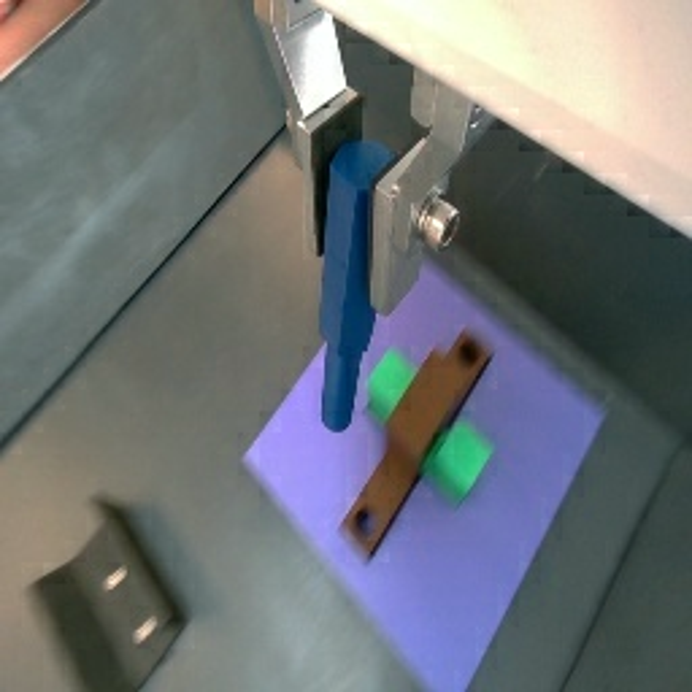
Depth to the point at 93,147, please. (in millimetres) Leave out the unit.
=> 483
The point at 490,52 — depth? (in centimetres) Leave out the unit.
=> 6.7
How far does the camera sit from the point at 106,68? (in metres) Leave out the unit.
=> 0.481
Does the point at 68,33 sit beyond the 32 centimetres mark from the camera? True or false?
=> True
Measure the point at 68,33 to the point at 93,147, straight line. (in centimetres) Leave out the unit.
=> 9.0
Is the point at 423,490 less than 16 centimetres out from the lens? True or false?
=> False
